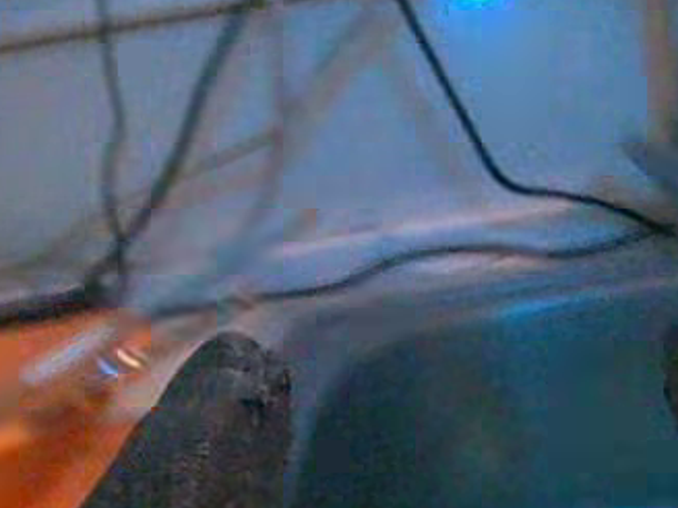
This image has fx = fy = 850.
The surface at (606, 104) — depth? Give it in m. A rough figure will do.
about 0.54 m
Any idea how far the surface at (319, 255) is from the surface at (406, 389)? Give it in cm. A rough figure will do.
about 15 cm
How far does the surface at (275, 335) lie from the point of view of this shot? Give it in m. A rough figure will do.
about 0.52 m
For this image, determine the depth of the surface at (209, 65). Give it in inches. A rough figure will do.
about 22 in
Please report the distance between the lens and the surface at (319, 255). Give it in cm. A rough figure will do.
about 59 cm
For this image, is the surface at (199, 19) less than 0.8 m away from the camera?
yes
